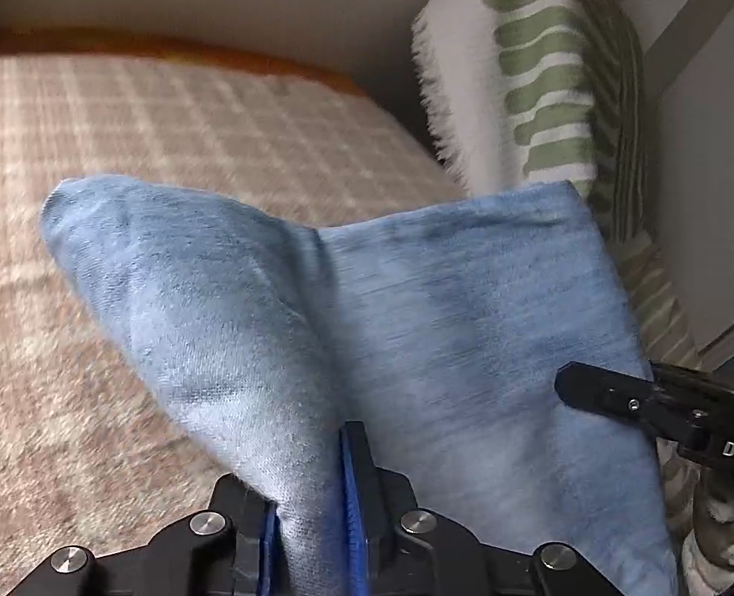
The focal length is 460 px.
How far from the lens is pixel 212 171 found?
279 millimetres

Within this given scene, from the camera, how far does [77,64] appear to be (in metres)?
0.280

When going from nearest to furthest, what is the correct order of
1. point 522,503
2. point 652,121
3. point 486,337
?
point 522,503 → point 486,337 → point 652,121

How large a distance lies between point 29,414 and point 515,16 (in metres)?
0.612

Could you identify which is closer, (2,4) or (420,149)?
(2,4)

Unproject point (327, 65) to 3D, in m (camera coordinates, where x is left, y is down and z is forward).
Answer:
(0.046, -0.320, 0.569)

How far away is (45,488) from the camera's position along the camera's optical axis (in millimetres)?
115

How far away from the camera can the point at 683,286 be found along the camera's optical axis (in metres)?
1.035

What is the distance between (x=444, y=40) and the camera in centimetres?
49.7

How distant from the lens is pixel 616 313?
20.9 centimetres

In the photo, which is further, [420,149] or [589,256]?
[420,149]

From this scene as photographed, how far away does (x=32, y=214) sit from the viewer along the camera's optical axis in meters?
0.179

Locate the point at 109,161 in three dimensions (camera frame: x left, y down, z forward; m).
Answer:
(0.151, -0.084, 0.233)

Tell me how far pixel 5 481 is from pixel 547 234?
25.7 centimetres

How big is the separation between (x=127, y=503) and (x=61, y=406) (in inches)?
1.75

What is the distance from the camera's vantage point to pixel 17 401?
0.415 feet

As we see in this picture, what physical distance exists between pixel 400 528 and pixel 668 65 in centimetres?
128.1

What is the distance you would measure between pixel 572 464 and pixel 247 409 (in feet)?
0.508

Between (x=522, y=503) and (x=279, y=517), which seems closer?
(x=279, y=517)

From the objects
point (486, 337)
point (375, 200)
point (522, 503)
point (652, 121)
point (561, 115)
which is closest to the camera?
point (522, 503)

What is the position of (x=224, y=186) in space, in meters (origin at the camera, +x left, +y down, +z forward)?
(0.090, -0.072, 0.275)

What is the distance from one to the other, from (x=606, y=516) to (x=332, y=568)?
0.149 meters

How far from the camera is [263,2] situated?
433mm
